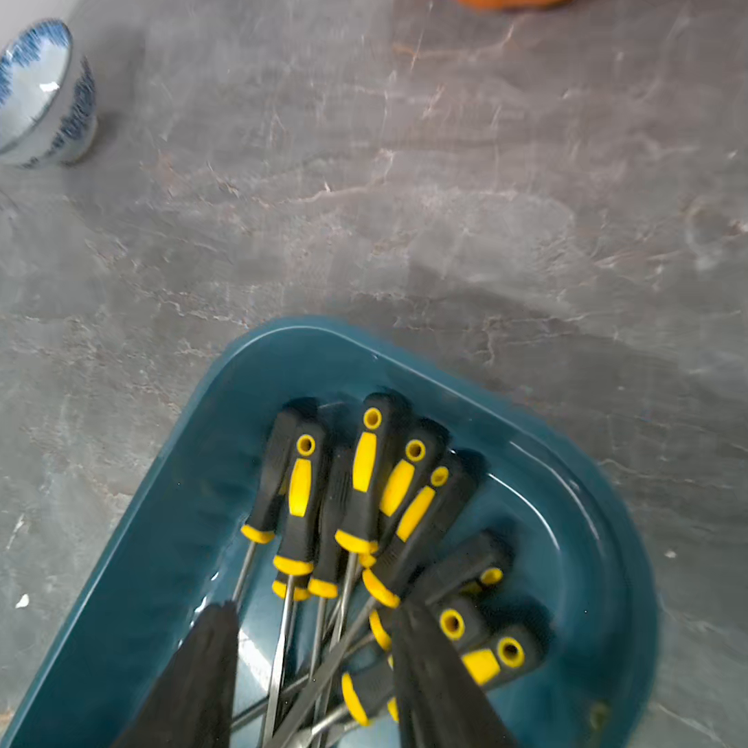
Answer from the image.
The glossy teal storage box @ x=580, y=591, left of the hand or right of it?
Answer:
Right.
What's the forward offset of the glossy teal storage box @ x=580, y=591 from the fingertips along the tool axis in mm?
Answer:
50 mm.
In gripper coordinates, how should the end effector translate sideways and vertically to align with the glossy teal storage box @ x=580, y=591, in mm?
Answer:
94 mm right and 53 mm down.
